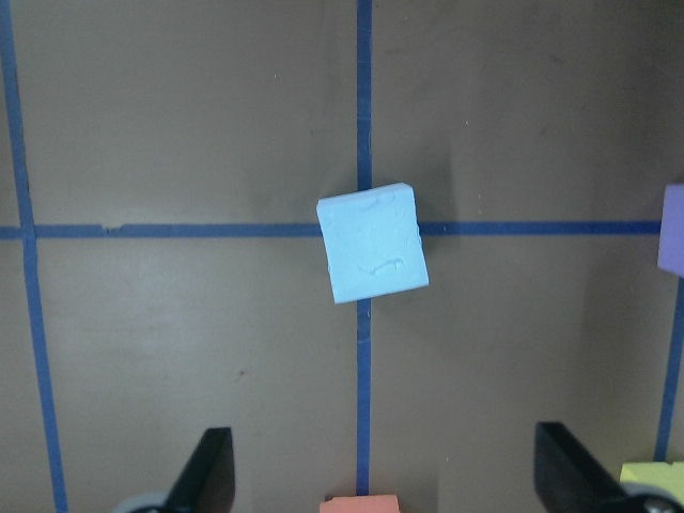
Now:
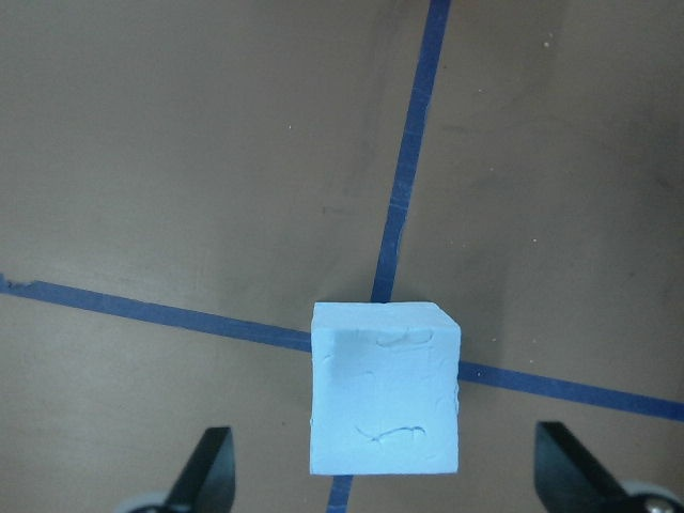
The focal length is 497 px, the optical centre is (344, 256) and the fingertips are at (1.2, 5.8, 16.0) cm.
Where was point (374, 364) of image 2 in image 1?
[361, 224]
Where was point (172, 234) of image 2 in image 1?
[210, 172]
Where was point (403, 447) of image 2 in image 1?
[391, 274]
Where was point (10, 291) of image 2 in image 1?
[109, 235]
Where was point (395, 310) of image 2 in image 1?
[373, 191]
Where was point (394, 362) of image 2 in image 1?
[374, 220]
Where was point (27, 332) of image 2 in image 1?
[128, 262]
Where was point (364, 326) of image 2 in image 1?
[350, 201]
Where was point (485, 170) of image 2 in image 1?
[422, 78]
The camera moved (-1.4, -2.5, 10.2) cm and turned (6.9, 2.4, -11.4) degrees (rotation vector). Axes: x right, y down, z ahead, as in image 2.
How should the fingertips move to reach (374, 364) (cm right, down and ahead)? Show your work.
Match in image 1: (361, 224)
Lens distortion: small
With the camera's turn undone = (361, 224) rotated by (-6.9, -2.4, 11.4) degrees = (340, 285)
Disparity in y = 285 - 364 = -79 px
Pixels from centre = 285 - 256 = 29 px
Depth = (focal length × move down - pixels from centre × move ahead) / disparity = (497 × (-2.5) - 29 × 10.2) / (-79) = (-1242.5 - 295.8) / (-79) = -1538.3 / (-79) = 19.5 cm
Right of the camera = (x - centre x) × depth / focal length = (374 - 344) × 19.5 / 497 = 1.2 cm
Down from the camera = (y - centre y) × depth / focal length = (364 - 256) × 19.5 / 497 = 4.2 cm
Offset = (right, down, depth) - fingertips = (1.2, 4.2, 19.5) - (1.2, 5.8, 16.0) = (0.0, -1.6, 3.5) cm
Between the fingers? no
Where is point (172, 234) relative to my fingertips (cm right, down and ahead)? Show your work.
Match in image 1: (210, 172)
Lens distortion: small
With the camera's turn undone = (210, 172) rotated by (-6.9, -2.4, 11.4) degrees = (203, 205)
Disparity in x = 203 - 172 = 31 px
Pixels from centre = 203 - 344 = -141 px
Depth = (focal length × move right - pixels from centre × move ahead) / disparity = (497 × (-1.4) - (-141) × 10.2) / 31 = (-695.8 - (-1438.2)) / 31 = 742.4 / 31 = 23.9 cm
Right of the camera = (x - centre x) × depth / focal length = (172 - 344) × 23.9 / 497 = -8.3 cm
Down from the camera = (y - centre y) × depth / focal length = (234 - 256) × 23.9 / 497 = -1.1 cm
Offset = (right, down, depth) - fingertips = (-8.3, -1.1, 23.9) - (1.2, 5.8, 16.0) = (-9.5, -6.9, 7.9) cm
Between the fingers? no
